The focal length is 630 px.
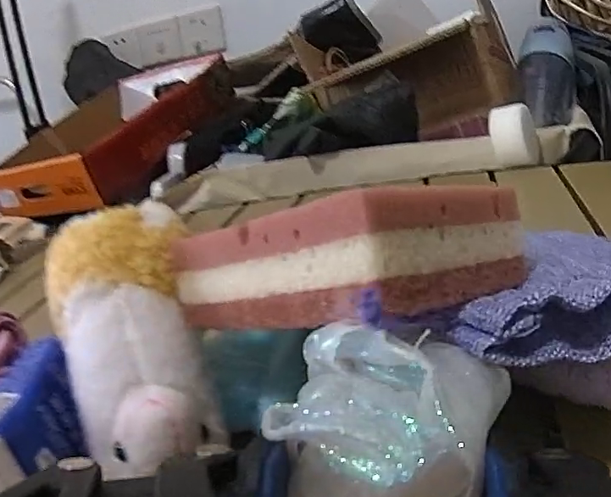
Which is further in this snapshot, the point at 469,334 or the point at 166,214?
the point at 166,214

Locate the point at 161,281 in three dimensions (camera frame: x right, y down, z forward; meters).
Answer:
(-0.051, 0.011, 0.220)

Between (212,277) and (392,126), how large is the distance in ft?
1.558

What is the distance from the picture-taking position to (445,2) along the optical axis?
1056 mm

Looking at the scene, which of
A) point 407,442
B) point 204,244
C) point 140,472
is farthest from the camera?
point 204,244

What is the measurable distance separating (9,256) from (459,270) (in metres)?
0.610

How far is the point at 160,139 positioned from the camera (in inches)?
32.17

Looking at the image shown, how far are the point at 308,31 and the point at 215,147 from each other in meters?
0.291

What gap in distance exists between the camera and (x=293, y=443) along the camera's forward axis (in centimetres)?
11.4

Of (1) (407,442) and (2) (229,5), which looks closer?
(1) (407,442)

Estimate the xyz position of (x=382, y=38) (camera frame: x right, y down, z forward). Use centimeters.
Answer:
(11.9, -34.2, 98.0)

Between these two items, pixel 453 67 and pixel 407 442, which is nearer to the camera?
pixel 407 442

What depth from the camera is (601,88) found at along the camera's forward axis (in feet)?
1.753

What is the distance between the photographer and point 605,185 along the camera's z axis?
0.468 metres

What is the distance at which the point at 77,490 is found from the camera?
0.082 meters

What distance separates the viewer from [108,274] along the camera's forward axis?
21.6 centimetres

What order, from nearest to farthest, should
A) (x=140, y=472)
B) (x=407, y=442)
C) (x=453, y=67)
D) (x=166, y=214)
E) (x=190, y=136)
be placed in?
(x=407, y=442)
(x=140, y=472)
(x=166, y=214)
(x=453, y=67)
(x=190, y=136)

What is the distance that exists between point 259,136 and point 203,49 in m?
0.501

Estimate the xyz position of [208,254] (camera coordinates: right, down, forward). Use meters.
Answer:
(-0.033, 0.002, 0.208)

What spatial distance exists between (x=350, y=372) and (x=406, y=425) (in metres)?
0.017

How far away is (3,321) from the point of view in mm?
276

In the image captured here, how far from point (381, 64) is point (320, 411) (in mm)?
615

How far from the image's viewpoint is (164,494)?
0.082 meters
